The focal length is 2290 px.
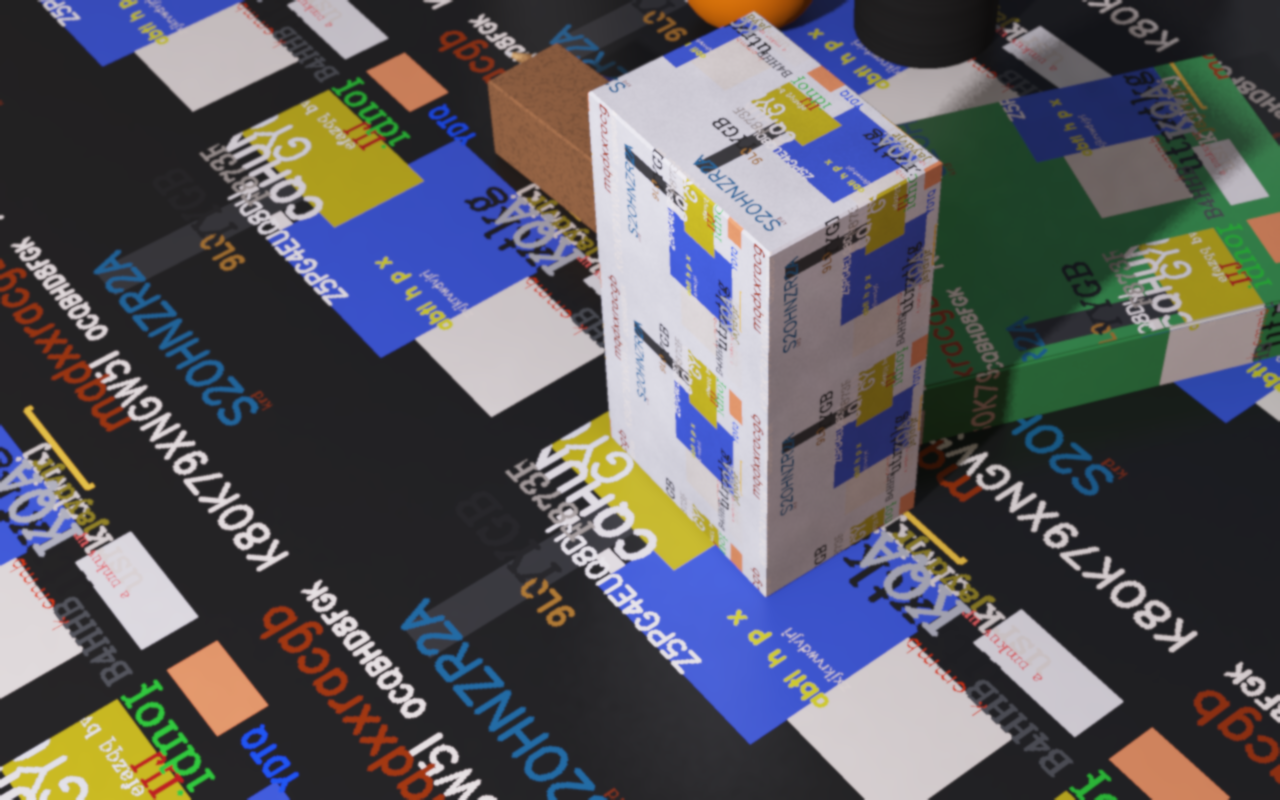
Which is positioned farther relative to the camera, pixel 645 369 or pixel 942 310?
pixel 942 310

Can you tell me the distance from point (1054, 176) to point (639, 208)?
0.713 ft

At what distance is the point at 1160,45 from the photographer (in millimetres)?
948

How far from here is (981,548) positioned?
775 mm

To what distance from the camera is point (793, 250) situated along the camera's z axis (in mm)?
651

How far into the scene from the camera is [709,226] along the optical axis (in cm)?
66.9

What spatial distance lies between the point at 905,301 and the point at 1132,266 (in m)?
0.152

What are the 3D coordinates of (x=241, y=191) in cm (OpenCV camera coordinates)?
(-15.8, -8.3, 90.8)

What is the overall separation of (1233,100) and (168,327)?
16.35 inches

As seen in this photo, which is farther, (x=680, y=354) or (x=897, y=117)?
(x=897, y=117)

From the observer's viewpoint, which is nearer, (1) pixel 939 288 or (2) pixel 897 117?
(1) pixel 939 288

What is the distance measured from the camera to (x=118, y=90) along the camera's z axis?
953 mm

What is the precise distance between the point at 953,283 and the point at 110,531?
310 millimetres

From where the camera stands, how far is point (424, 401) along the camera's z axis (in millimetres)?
829

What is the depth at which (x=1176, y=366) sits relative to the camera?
0.817 metres

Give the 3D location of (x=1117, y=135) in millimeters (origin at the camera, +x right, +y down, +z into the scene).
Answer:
(181, -100, 868)

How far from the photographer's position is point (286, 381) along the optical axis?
83.9 centimetres

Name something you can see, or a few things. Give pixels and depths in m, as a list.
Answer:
- box (764, 294): 0.659 m
